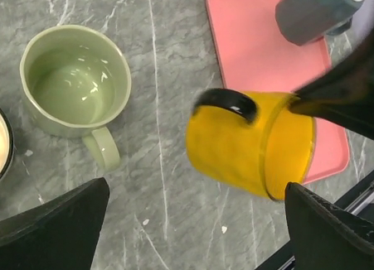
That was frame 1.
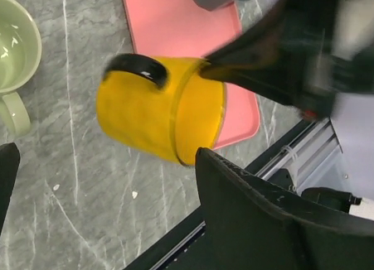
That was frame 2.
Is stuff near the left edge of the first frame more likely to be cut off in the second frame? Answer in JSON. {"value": "yes"}
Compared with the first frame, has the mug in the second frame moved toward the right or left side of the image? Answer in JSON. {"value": "left"}
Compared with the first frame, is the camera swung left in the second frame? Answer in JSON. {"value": "no"}
